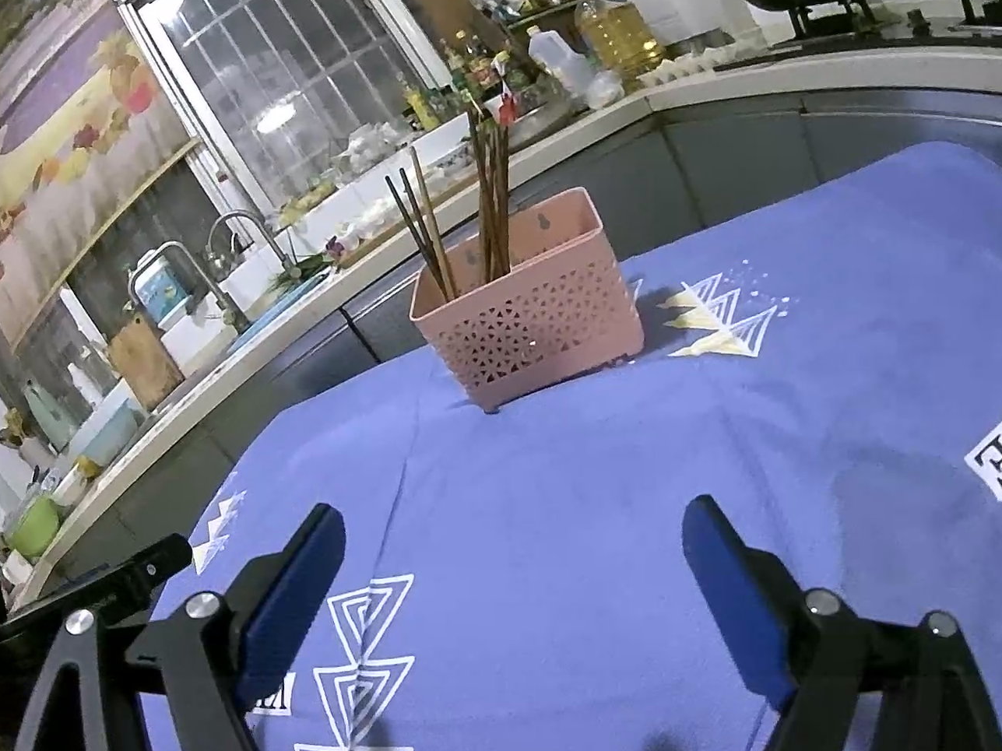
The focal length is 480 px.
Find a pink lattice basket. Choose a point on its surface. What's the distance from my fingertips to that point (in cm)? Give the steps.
Where the fingertips would meet: at (516, 514), depth: about 12.9 cm
Pink lattice basket: at (558, 317), depth: about 35.9 cm
Forward = object depth - fingertip depth = 35.9 - 12.9 = 23.0 cm
Right of the fingertips: about 3.3 cm
Down from the fingertips: about -8.5 cm
Distance = sqrt(forward^2 + right^2 + down^2) = sqrt(23.0^2 + 3.3^2 + (-8.5)^2) = 24.7 cm
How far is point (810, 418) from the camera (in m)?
0.238
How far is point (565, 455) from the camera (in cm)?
32.5
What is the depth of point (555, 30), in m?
1.053
